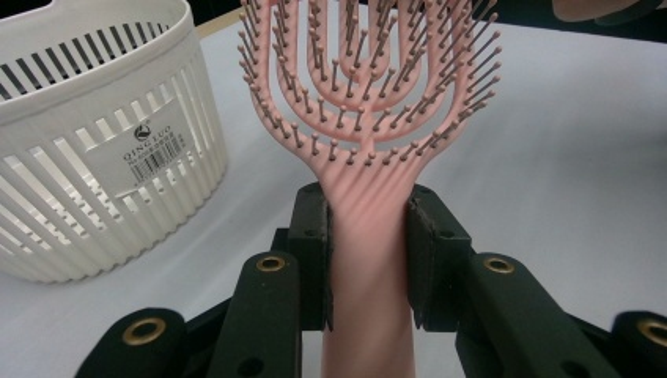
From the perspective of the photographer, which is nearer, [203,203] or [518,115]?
[203,203]

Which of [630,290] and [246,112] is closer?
[630,290]

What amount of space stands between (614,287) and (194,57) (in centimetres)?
24.6

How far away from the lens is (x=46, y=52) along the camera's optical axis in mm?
203

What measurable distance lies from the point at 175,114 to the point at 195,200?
58 millimetres

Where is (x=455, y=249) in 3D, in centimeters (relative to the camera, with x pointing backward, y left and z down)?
(-7.4, -2.6, 1.3)

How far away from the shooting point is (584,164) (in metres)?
0.233

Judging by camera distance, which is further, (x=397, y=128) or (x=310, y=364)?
(x=310, y=364)

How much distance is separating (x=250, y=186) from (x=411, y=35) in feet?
0.555

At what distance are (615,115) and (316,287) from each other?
309 mm

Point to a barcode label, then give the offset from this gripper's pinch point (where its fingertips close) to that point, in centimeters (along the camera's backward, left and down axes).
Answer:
(153, 147), offset (-5.1, 9.7, -2.8)

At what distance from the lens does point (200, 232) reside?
0.674ft

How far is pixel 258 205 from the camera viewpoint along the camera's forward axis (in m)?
0.219

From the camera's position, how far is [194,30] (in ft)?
0.594

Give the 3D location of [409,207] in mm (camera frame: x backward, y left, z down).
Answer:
(-91, -20, 5)

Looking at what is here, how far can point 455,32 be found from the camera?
3.45 inches

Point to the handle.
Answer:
[370, 260]

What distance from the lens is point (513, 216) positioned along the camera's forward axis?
0.205 metres

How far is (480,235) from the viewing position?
7.72 inches
